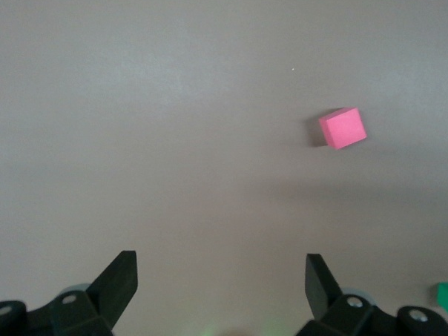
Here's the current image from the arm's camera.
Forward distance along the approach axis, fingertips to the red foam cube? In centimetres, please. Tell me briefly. Approx. 38 cm.
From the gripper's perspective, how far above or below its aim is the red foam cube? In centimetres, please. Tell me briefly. 9 cm up.
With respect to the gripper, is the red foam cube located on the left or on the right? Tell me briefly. That's right.
